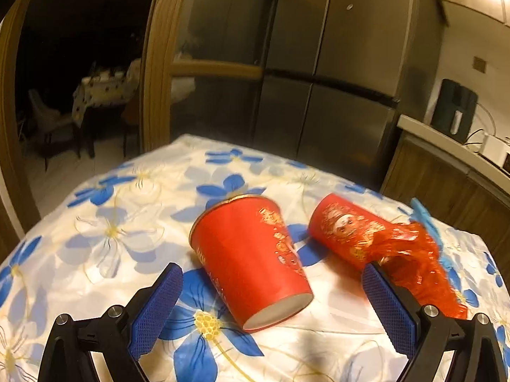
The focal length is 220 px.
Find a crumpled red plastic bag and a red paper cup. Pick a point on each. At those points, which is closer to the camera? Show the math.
Crumpled red plastic bag: pixel (420, 271), depth ≈ 14.8 cm
Red paper cup: pixel (250, 257), depth ≈ 12.5 cm
Comparison: 12.5 < 14.8
Closer to the camera: red paper cup
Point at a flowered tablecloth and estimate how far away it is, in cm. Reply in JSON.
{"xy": [107, 229], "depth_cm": 17.4}
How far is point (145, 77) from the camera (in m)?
0.688
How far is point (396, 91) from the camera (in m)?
0.584
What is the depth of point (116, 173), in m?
0.283
